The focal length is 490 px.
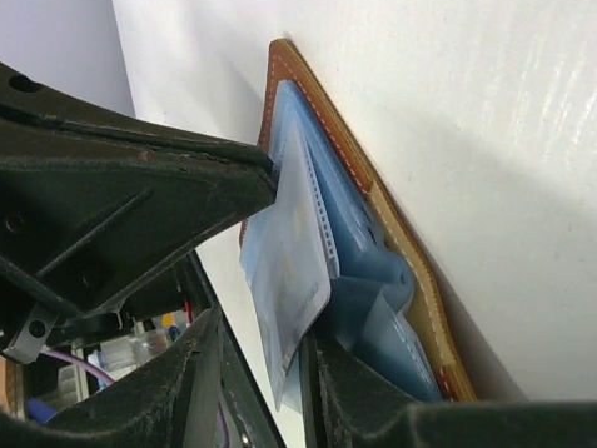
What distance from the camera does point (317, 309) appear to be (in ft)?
0.401

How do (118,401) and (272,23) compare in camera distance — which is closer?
(118,401)

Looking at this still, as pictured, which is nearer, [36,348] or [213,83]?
[36,348]

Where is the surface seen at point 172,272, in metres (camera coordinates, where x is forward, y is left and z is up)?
(0.485, 0.127, -0.048)

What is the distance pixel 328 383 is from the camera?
87mm

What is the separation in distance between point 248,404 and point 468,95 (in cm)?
33.9

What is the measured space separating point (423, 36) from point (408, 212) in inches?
1.35

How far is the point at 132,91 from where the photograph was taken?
1.997 feet

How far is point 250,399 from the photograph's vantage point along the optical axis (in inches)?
14.06

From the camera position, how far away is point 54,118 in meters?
0.140

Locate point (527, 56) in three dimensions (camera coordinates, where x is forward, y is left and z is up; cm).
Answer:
(6.8, -3.1, 2.2)

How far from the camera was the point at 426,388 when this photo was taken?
0.098 m

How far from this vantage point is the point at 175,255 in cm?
15.8

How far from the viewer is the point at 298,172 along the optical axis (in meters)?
0.134

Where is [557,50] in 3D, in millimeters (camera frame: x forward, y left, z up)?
(64, -32, 22)

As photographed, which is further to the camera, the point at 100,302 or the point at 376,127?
the point at 100,302

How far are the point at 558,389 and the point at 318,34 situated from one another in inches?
3.66

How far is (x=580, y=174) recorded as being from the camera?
0.065 metres

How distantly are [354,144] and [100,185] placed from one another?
74mm

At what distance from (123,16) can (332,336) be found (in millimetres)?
488

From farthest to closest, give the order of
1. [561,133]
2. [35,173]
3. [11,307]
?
[11,307]
[35,173]
[561,133]

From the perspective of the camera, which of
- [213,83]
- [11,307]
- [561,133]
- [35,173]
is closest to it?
[561,133]
